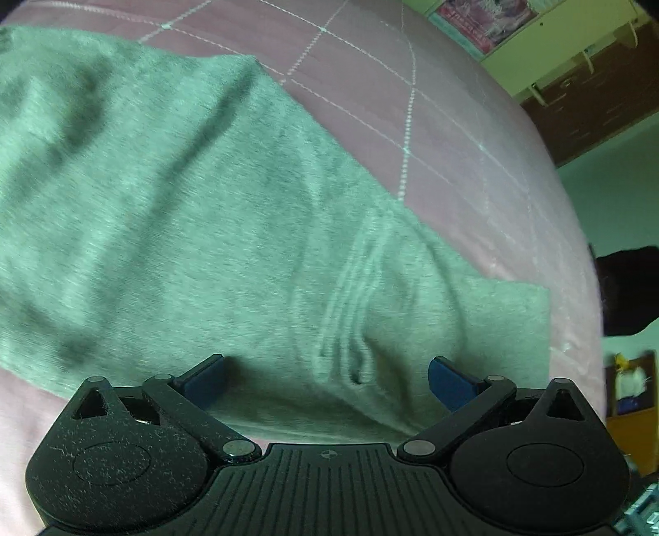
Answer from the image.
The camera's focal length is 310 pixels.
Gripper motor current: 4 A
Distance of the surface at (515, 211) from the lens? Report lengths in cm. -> 40.8 centimetres
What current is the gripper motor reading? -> 4 A
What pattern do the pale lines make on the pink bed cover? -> Checked
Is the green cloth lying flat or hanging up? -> It is lying spread out flat, with a few wrinkles.
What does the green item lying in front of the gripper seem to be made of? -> Fabric
